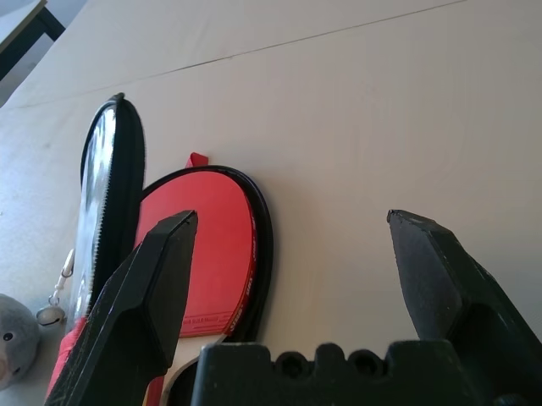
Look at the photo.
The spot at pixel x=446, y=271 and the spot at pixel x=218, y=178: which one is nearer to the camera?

spot at pixel x=446, y=271

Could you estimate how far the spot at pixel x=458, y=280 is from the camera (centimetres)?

8.1

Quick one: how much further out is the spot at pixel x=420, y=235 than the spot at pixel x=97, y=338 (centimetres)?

3.1

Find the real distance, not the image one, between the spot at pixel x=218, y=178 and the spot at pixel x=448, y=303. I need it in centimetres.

22.7

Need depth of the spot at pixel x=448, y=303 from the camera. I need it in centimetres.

8.2

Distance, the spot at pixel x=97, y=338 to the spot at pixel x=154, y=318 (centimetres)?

1.4

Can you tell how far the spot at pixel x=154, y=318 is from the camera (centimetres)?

8.0

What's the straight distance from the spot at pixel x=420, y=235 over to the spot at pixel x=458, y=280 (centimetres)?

2.1

